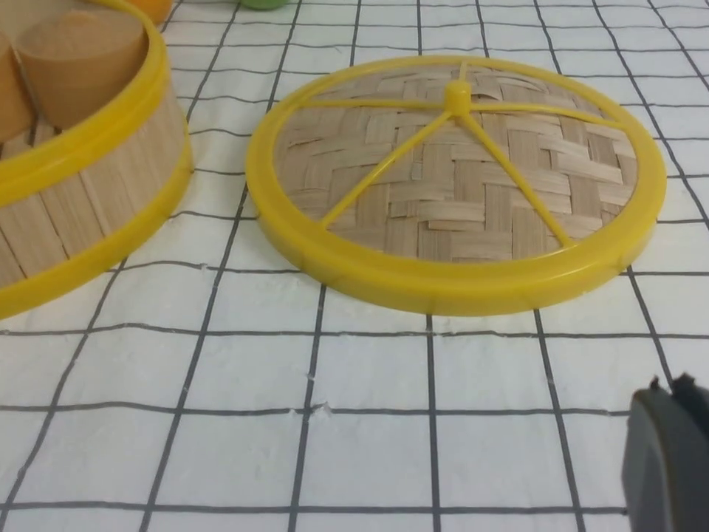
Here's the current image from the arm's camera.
Checking: how far is pixel (690, 296) from my camera right now (meters)? Reply in plain English.
Answer: About 0.293 m.
Camera distance of pixel (366, 461) (meters)? Reply in plain English.
Answer: Roughly 0.242 m.
Ranking pixel (515, 91) and pixel (687, 307) by distance from the camera, which comes out farther? Reply in plain English.
Answer: I'd go with pixel (515, 91).
how far away is pixel (509, 128) from the camera in this shot
I need it in meters. Reply in plain English.
Answer: About 0.342 m from the camera.
Is pixel (584, 162) nearer than 0.7 m to the camera or not? Return a boolean.
Answer: True
What is the depth value of pixel (166, 280) (meters)? Reply in plain English.
Answer: About 0.318 m from the camera.
If you stretched a string from pixel (515, 91) straight to pixel (166, 280), how long would it be (meters)? Reply in plain English.
Answer: About 0.215 m apart.
